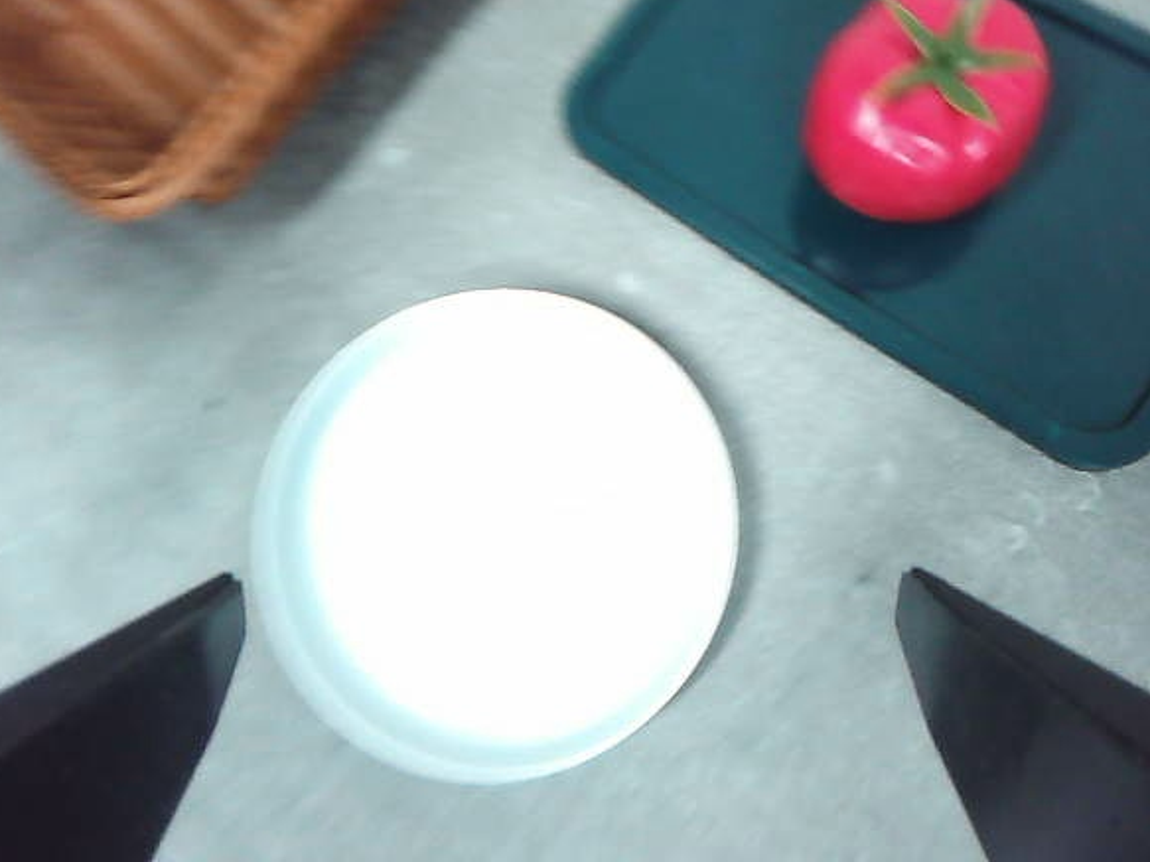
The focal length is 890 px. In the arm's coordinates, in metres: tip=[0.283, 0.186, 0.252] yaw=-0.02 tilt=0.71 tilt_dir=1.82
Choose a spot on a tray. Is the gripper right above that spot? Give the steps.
Tray: at (1087, 292)
Spot straight below the gripper: (693, 643)
Gap right in the image ≈ 0.148 m
Gap up in the image ≈ 0.127 m
Image right, in the arm's axes = (cos(yaw), sin(yaw)) = (cos(-0.02), sin(-0.02)) = (1.000, -0.020)
Image up, in the arm's axes = (-sin(yaw), cos(yaw)) = (0.020, 1.000)
Move = gap right × image right + gap up × image up = 0.148 × (1.000, -0.020) + 0.127 × (0.020, 1.000) = (0.151, 0.124) m
Target = tip + move = (0.283, 0.186) + (0.151, 0.124) = (0.434, 0.310) m
Distance to move = √(0.151² + 0.124²) = 0.195 m
Lined up (within 0.02 m)? 0.195 ≥ 0.02, so no
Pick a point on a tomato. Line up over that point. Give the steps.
Tomato: at (928, 103)
Spot straight below the gripper: (693, 643)
Gap right in the image ≈ 0.086 m
Gap up in the image ≈ 0.169 m
Image right, in the arm's axes = (cos(yaw), sin(yaw)) = (cos(-0.02), sin(-0.02)) = (1.000, -0.020)
Image up, in the arm's axes = (-sin(yaw), cos(yaw)) = (0.020, 1.000)
Move = gap right × image right + gap up × image up = 0.086 × (1.000, -0.020) + 0.169 × (0.020, 1.000) = (0.089, 0.167) m
Target = tip + move = (0.283, 0.186) + (0.089, 0.167) = (0.372, 0.353) m
Distance to move = √(0.089² + 0.167²) = 0.189 m
Lined up to begin with (within 0.02 m)? 0.189 ≥ 0.02, so no
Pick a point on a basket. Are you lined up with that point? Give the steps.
Basket: at (143, 54)
Spot straight below the gripper: (693, 643)
Gap right in the image ≈ -0.253 m
Gap up in the image ≈ 0.269 m
Image right, in the arm's axes = (cos(yaw), sin(yaw)) = (cos(-0.02), sin(-0.02)) = (1.000, -0.020)
Image up, in the arm's axes = (-sin(yaw), cos(yaw)) = (0.020, 1.000)
Move = gap right × image right + gap up × image up = -0.253 × (1.000, -0.020) + 0.269 × (0.020, 1.000) = (-0.248, 0.274) m
Target = tip + move = (0.283, 0.186) + (-0.248, 0.274) = (0.035, 0.460) m
Distance to move = √((-0.248)² + 0.274²) = 0.370 m
Lined up (within 0.02 m)? 0.370 ≥ 0.02, so no
